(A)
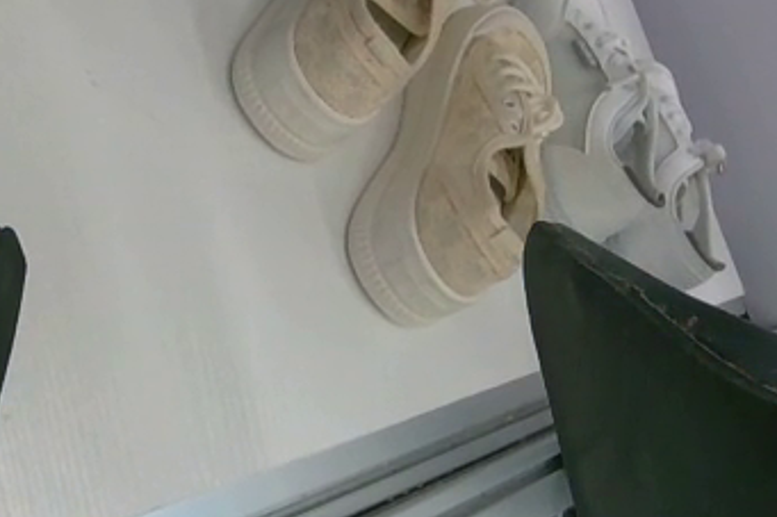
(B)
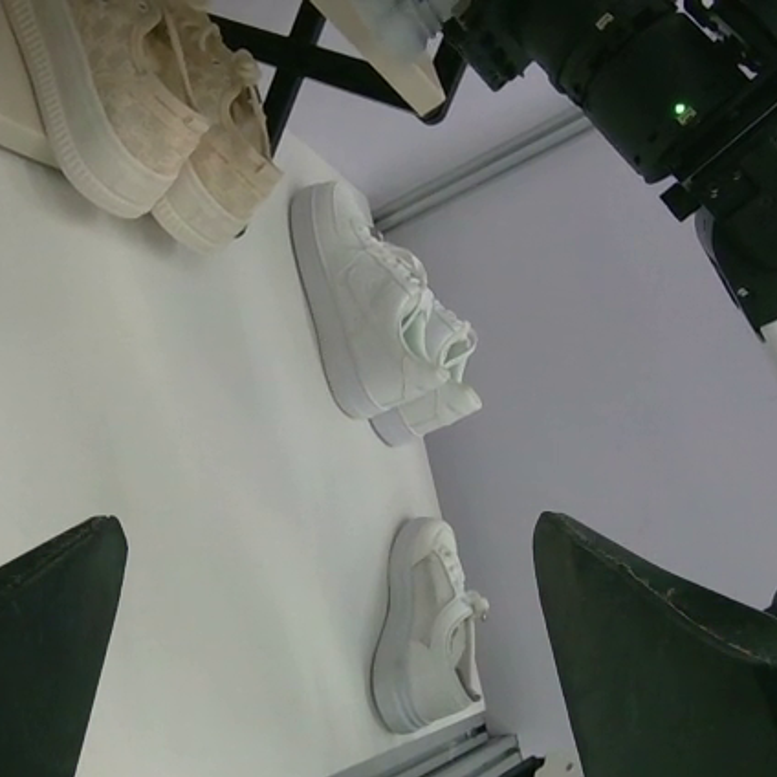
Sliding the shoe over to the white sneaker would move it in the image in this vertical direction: down.
